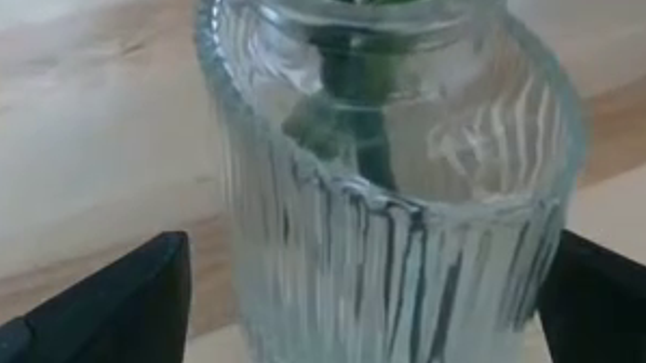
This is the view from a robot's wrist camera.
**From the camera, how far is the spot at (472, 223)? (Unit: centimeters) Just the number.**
9.2

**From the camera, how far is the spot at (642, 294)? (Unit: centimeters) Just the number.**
8.2

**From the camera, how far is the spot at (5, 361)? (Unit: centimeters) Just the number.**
6.6

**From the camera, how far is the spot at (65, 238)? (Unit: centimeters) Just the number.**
16.2

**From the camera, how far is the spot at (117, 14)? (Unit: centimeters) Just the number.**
22.6

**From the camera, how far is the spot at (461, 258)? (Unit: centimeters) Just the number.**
9.5

